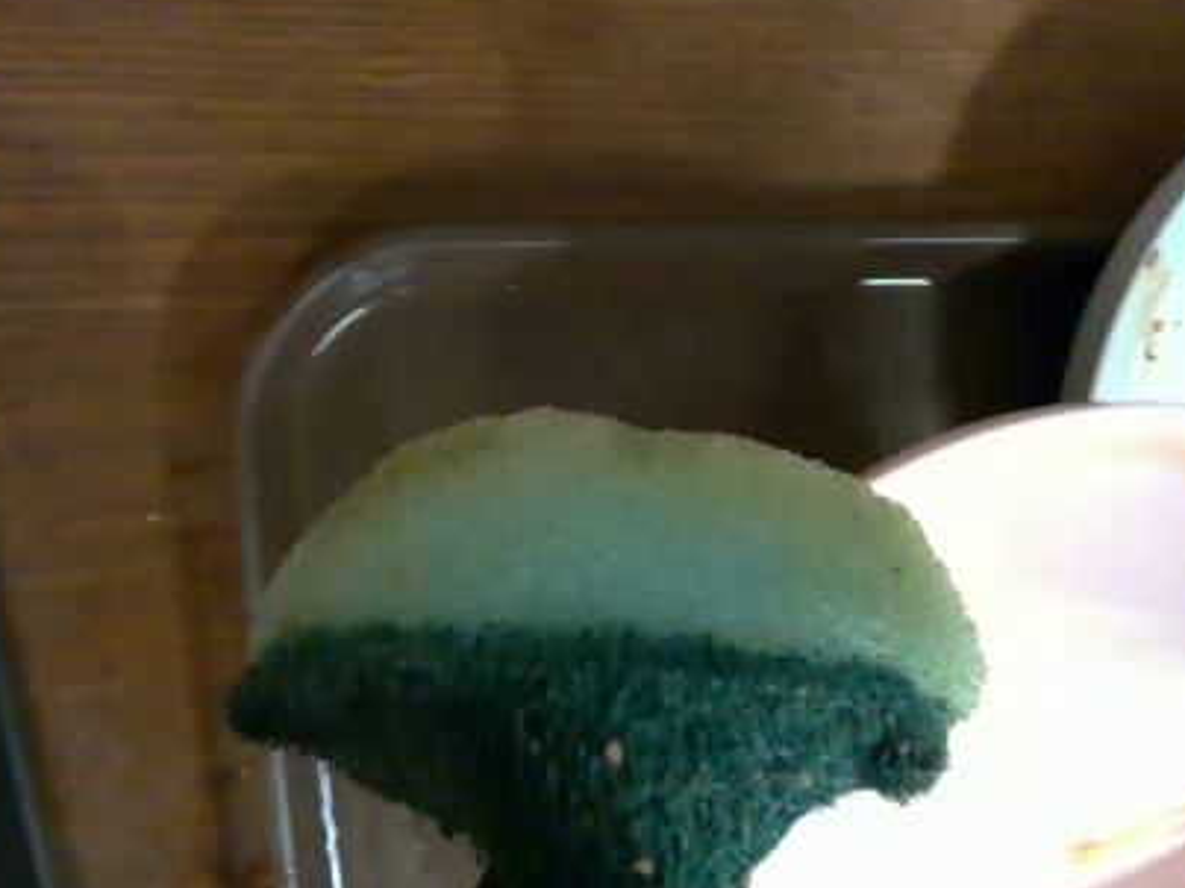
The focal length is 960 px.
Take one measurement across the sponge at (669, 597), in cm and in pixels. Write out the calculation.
Real span ≈ 4.1 cm
Endpoints: (469, 840), (789, 453)
Span in pixels = √((789 − 469)² + (840 − 453)²) = 502 px
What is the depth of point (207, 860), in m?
0.240
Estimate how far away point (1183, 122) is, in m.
0.297
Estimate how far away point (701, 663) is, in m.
0.070
